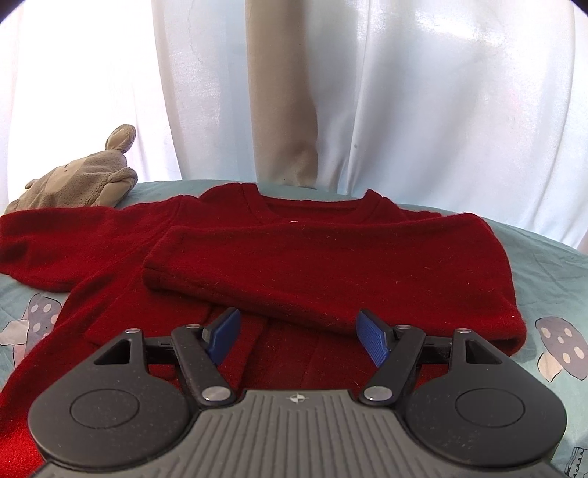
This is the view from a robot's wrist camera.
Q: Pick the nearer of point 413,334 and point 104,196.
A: point 413,334
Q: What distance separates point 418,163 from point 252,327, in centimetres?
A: 33.8 centimeters
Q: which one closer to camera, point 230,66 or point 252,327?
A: point 252,327
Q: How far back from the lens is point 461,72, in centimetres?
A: 26.2 centimeters
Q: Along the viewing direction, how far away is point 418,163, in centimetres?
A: 38.0 centimeters
